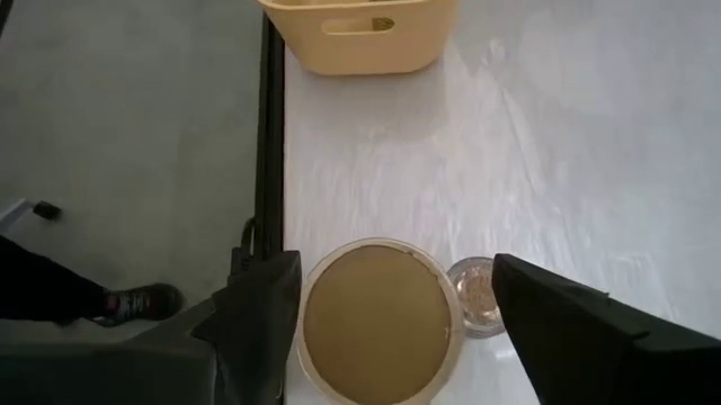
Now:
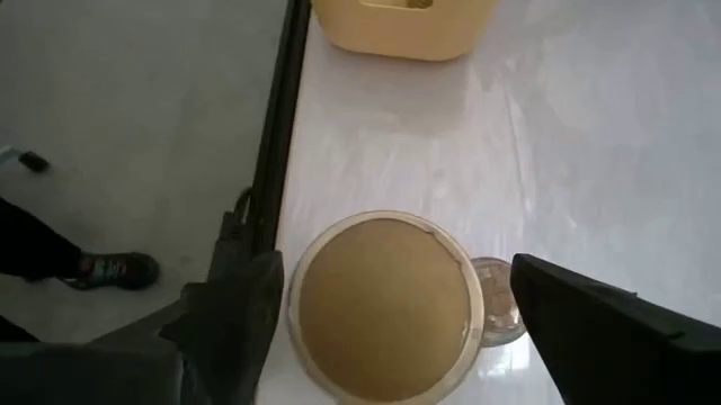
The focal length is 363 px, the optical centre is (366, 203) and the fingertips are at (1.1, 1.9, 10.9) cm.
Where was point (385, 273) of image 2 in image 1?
[375, 294]
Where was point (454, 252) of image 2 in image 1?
[431, 267]
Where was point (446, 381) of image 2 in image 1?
[435, 382]
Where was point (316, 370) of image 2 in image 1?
[325, 385]
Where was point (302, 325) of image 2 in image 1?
[308, 349]
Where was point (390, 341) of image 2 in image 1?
[384, 353]
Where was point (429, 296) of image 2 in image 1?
[414, 309]
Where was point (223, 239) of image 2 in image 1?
[234, 273]
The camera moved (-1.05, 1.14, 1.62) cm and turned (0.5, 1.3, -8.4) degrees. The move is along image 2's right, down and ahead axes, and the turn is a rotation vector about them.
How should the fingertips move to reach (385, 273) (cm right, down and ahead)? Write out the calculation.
Same point in image 1: (375, 294)
Lens distortion: small
Without the rotation = (375, 294) rotated by (-0.5, -1.3, 8.4) degrees = (353, 297)
Disparity in x = 353 − 385 = -32 px
Pixels from centre = 353 − 366 = -13 px
Depth = (focal length × move right − pixels from centre × move ahead) ÷ disparity = (363 × (-1.05) − (-13) × 1.62) ÷ (-32) = (-381.15 − (-21.06)) ÷ (-32) = -360.09 ÷ (-32) = 11.3 cm
Right of the camera = (x − centre x) × depth ÷ focal length = (385 − 366) × 11.3 ÷ 363 = 0.6 cm
Down from the camera = (y − centre y) × depth ÷ focal length = (273 − 203) × 11.3 ÷ 363 = 2.2 cm
Offset = (right, down, depth) − fingertips = (0.6, 2.2, 11.3) − (1.1, 1.9, 10.9) = (-0.5, 0.3, 0.4) cm
Between the fingers? yes
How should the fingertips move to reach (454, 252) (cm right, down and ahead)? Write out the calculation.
Same point in image 1: (431, 267)
Lens distortion: small
Without the rotation = (431, 267) rotated by (-0.5, -1.3, 8.4) degrees = (412, 278)
Disparity in x = 412 − 454 = -42 px
Pixels from centre = 412 − 366 = 46 px
Depth = (focal length × move right − pixels from centre × move ahead) ÷ disparity = (363 × (-1.05) − 46 × 1.62) ÷ (-42) = (-381.15 − 74.52) ÷ (-42) = -455.67 ÷ (-42) = 10.8 cm
Right of the camera = (x − centre x) × depth ÷ focal length = (454 − 366) × 10.8 ÷ 363 = 2.6 cm
Down from the camera = (y − centre y) × depth ÷ focal length = (252 − 203) × 10.8 ÷ 363 = 1.5 cm
Offset = (right, down, depth) − fingertips = (2.6, 1.5, 10.8) − (1.1, 1.9, 10.9) = (1.5, -0.4, -0.1) cm
Between the fingers? yes
